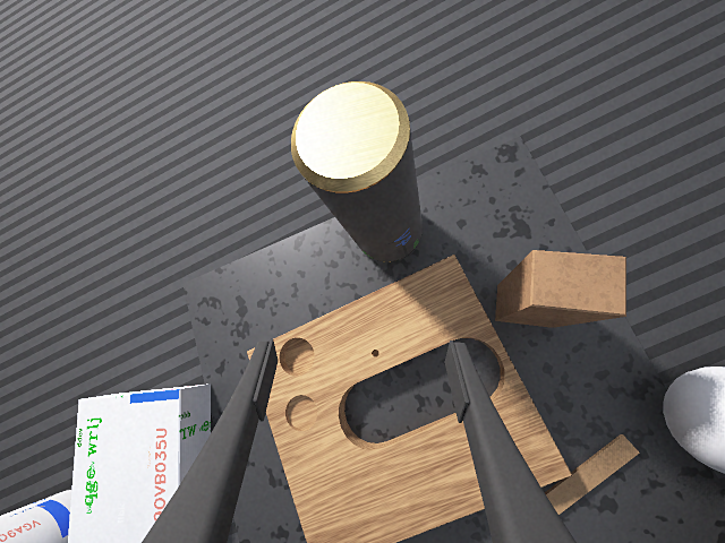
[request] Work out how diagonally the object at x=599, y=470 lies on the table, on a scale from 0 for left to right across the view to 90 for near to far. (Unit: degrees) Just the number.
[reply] 38
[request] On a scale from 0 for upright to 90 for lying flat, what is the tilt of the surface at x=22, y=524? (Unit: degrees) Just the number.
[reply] 0
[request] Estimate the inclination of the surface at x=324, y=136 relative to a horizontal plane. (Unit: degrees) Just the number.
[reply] 0
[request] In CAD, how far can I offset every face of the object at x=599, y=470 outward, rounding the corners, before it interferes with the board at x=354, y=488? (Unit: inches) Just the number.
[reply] 0.2
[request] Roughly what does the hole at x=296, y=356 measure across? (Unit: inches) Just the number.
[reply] 1.1
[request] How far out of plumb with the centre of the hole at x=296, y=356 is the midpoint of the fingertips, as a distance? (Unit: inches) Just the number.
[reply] 2.9
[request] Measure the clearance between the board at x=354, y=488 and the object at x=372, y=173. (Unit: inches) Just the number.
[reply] 0.7
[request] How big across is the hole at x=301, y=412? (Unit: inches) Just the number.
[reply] 0.9
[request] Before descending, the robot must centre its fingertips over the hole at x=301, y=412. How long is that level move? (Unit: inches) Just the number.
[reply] 3.2
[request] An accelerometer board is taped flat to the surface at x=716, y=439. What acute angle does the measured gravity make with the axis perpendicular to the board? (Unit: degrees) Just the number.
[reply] 50
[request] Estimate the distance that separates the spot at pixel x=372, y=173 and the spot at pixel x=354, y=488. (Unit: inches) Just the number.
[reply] 7.9
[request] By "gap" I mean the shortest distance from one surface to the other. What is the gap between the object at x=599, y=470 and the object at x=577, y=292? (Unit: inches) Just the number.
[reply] 2.9
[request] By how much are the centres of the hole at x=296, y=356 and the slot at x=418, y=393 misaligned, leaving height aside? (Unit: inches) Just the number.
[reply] 3.5
